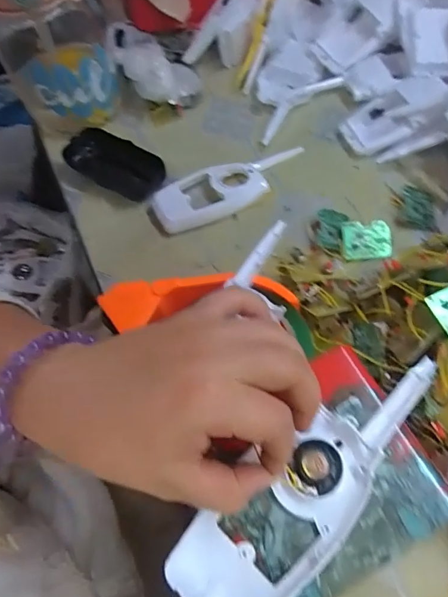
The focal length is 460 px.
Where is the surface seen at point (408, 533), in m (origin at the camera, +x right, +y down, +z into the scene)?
(0.091, 0.115, 0.219)

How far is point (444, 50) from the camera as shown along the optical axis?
443 mm

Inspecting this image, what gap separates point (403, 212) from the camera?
16.31 inches

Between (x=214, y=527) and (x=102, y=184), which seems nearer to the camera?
(x=214, y=527)

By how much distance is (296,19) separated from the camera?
55.1cm

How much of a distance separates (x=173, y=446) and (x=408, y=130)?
39.6 cm

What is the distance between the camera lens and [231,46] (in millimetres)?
531

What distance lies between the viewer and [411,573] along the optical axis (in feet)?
0.94

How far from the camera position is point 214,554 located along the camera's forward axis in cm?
22.1

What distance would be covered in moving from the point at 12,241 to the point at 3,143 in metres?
0.17

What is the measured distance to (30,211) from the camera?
77.8 cm

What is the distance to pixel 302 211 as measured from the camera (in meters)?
0.44

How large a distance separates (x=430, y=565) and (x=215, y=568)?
0.16 metres

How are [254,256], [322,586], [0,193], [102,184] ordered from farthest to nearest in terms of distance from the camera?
[0,193]
[102,184]
[254,256]
[322,586]

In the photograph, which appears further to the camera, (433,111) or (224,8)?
(224,8)

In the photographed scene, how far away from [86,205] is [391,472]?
39.0 centimetres

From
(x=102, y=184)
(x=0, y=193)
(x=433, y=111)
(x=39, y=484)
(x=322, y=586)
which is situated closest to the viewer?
(x=322, y=586)

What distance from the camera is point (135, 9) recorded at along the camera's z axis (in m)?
0.57

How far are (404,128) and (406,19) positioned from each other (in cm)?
11.1

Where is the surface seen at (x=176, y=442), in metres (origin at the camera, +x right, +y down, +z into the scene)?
(-0.019, 0.060, 0.194)

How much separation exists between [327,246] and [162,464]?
269 millimetres

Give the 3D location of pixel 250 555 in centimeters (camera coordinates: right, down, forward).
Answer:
(1.3, 12.4, 22.2)

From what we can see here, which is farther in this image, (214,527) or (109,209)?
(109,209)
